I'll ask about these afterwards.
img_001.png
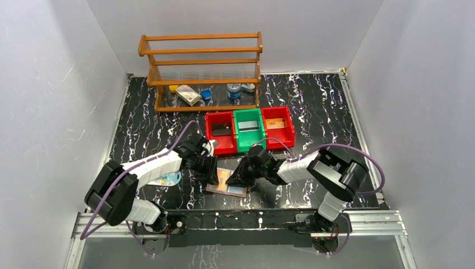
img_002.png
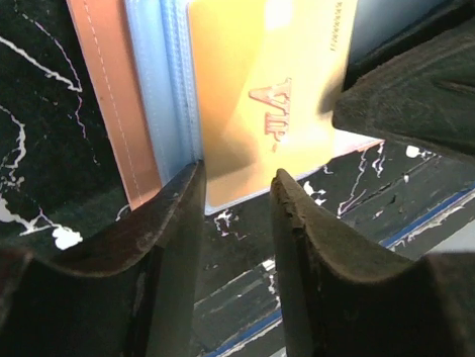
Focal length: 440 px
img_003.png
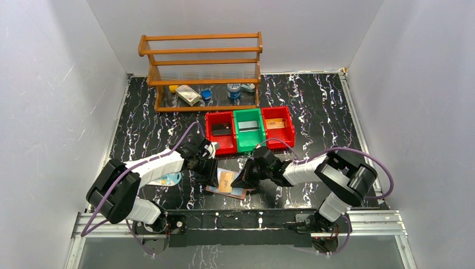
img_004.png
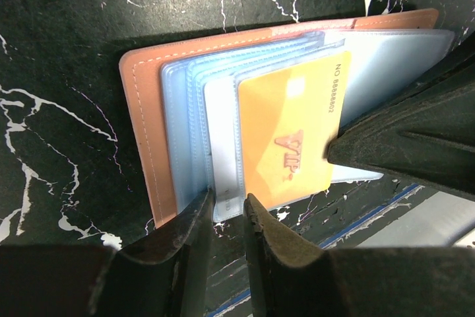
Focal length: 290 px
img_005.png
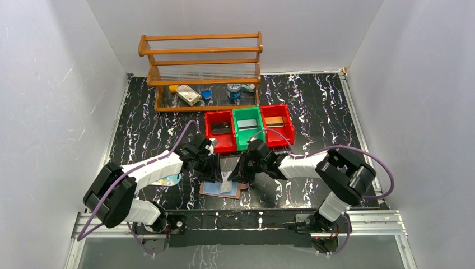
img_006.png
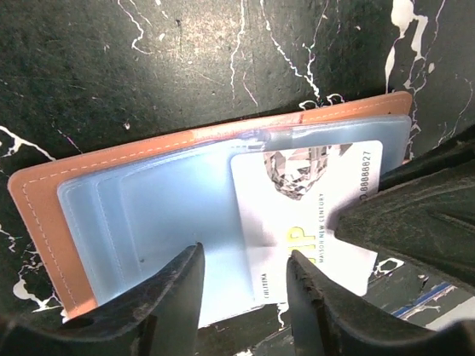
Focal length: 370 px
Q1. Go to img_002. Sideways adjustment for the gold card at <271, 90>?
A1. 1.2 centimeters to the right

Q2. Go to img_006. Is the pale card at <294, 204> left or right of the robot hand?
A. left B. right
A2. B. right

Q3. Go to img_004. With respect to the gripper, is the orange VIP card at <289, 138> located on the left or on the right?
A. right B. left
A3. A. right

